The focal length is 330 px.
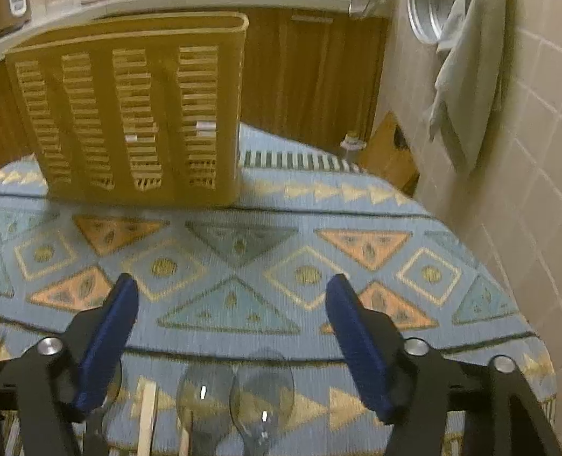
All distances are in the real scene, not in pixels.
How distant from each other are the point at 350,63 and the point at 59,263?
1125mm

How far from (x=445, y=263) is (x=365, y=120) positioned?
107.0 cm

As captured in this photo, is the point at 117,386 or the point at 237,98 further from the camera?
the point at 237,98

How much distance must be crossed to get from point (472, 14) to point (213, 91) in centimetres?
40.6

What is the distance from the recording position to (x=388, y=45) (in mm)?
963

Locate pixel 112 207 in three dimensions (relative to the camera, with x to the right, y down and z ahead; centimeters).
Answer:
(-14.3, -1.6, 25.5)

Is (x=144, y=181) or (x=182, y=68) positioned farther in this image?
(x=144, y=181)

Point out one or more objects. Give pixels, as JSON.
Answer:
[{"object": "clear spoons", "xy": [236, 393]}]

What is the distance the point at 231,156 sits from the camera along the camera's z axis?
24.4 cm

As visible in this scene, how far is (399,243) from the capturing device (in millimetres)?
265

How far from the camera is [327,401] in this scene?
0.560 ft

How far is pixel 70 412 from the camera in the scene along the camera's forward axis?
0.06m

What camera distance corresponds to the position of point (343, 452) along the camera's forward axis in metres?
0.15

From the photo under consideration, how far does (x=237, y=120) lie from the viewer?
22.4 centimetres

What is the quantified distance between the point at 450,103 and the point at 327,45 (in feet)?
2.44

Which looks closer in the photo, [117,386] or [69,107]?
[117,386]

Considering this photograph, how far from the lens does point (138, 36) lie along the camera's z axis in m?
0.16

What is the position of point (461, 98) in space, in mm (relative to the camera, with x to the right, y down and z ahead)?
(276, -183, 415)
